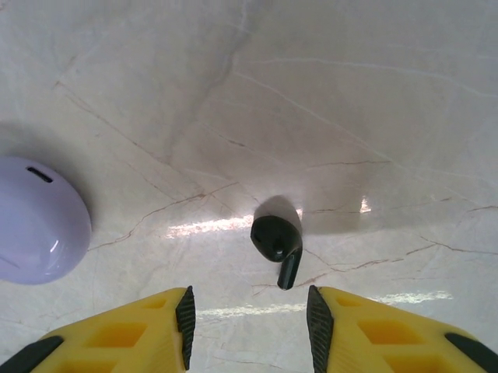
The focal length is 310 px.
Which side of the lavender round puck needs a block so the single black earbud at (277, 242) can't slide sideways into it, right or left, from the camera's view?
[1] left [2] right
2
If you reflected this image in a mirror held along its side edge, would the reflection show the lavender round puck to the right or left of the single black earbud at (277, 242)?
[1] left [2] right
2
